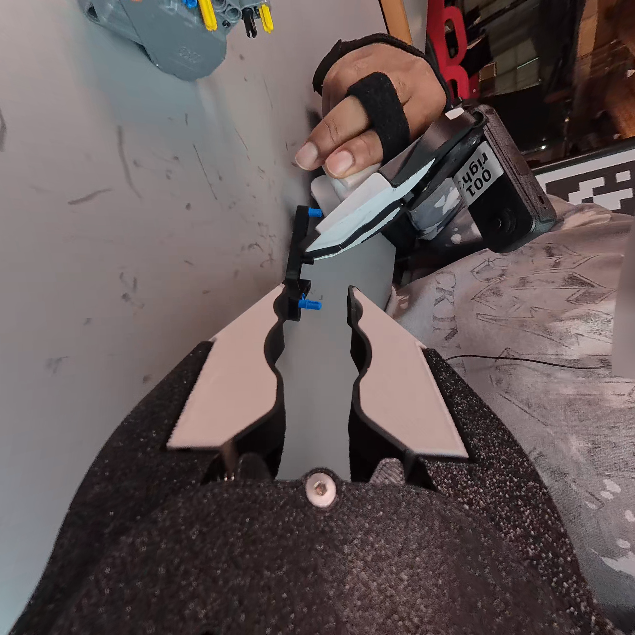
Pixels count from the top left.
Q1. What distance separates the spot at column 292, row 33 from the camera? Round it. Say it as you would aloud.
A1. Twenty-two centimetres.

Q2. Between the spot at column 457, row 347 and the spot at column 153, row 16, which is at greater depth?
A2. The spot at column 457, row 347.

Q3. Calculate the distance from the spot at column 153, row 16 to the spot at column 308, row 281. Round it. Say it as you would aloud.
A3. Thirteen centimetres.

